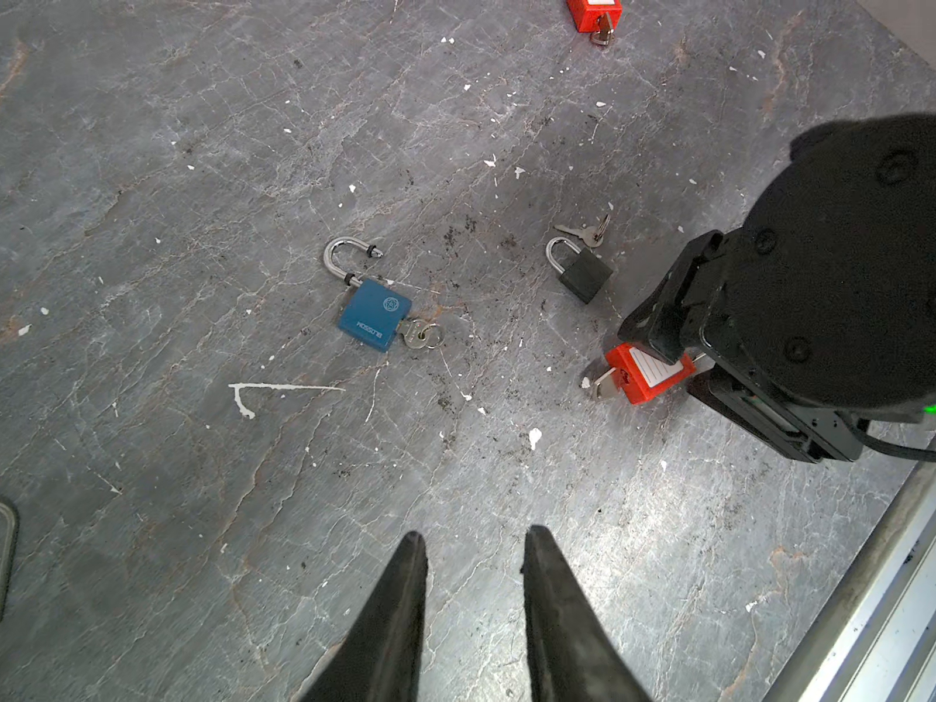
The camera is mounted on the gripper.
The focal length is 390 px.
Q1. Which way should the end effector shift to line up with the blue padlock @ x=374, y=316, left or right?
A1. left

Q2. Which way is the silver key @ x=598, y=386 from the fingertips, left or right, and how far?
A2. 0.089 metres right

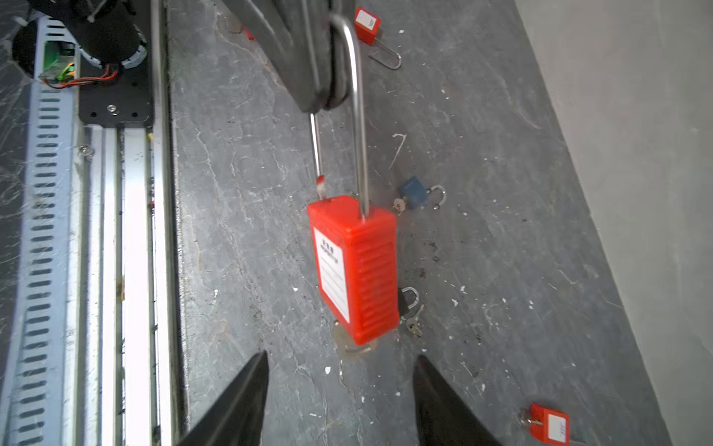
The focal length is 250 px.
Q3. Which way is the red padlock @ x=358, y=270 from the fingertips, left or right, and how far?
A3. 0.007 metres right

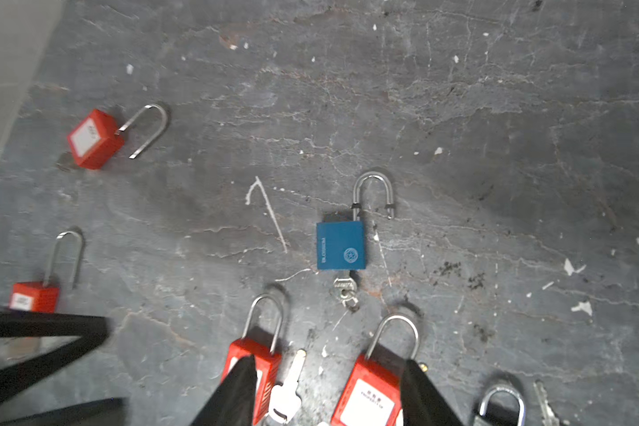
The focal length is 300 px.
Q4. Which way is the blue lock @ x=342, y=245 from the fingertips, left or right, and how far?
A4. 0.013 metres right

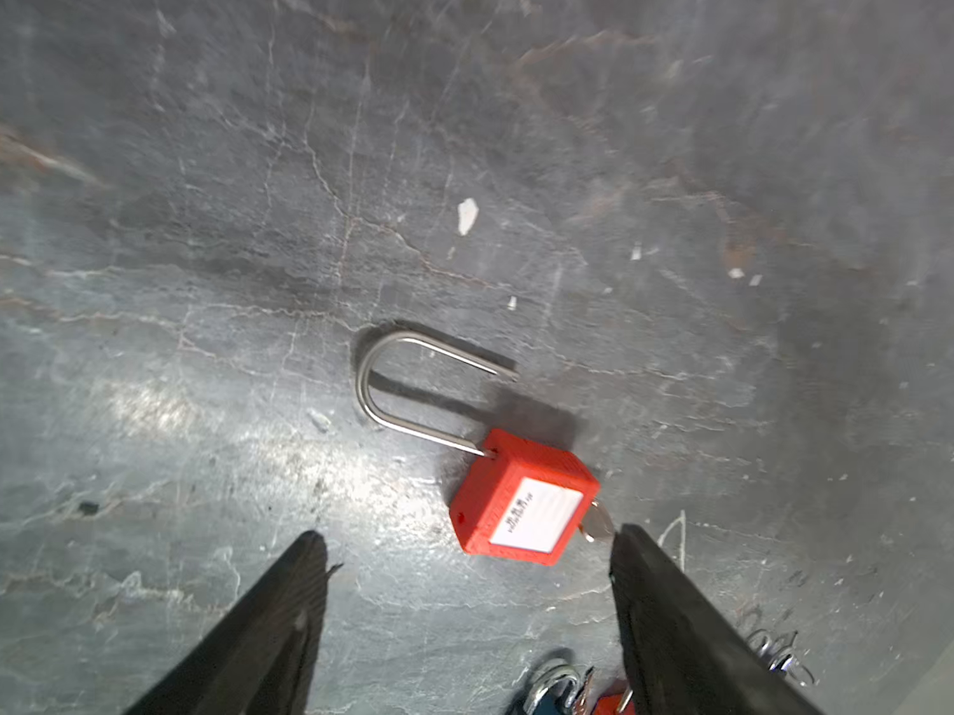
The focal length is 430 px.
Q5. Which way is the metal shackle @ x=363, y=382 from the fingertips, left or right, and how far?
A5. 0.033 metres left

